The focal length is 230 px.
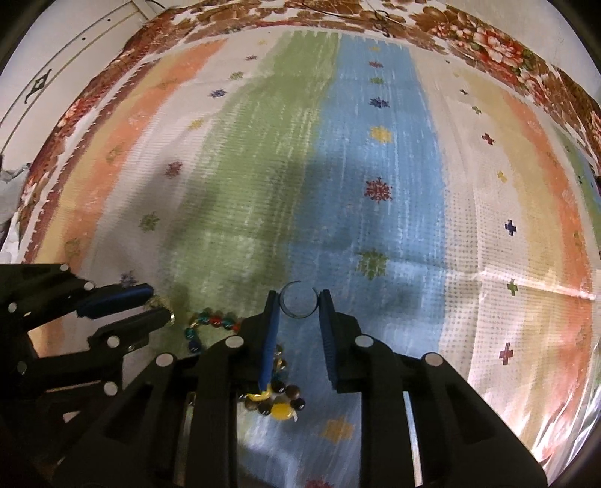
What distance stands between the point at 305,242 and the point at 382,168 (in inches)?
3.54

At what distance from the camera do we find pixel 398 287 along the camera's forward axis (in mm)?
144

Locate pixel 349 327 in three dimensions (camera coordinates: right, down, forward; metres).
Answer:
(0.021, 0.035, 0.091)

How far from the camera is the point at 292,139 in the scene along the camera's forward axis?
0.193 m

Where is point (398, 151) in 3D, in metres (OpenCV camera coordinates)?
(0.087, -0.082, 0.181)

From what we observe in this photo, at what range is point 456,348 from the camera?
0.410 ft

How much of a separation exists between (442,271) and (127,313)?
25.3 centimetres

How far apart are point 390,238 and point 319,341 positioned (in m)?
0.086

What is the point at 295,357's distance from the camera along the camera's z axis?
0.446 feet

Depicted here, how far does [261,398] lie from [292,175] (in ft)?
0.534

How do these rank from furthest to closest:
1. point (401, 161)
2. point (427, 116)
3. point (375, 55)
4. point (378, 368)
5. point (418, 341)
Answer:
point (375, 55), point (427, 116), point (401, 161), point (418, 341), point (378, 368)

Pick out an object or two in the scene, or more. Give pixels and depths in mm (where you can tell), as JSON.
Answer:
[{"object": "small dark ring", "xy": [298, 306]}, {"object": "striped cloth", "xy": [375, 168], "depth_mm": 176}, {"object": "pendant", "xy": [161, 303]}, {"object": "beads", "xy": [211, 320], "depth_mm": 147}]

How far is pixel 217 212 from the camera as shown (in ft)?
0.571

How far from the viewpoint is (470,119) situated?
0.197 meters

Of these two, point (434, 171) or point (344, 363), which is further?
point (434, 171)

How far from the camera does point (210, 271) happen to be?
0.159 meters

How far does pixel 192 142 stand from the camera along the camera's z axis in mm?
203

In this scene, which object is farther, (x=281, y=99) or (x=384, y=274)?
(x=281, y=99)
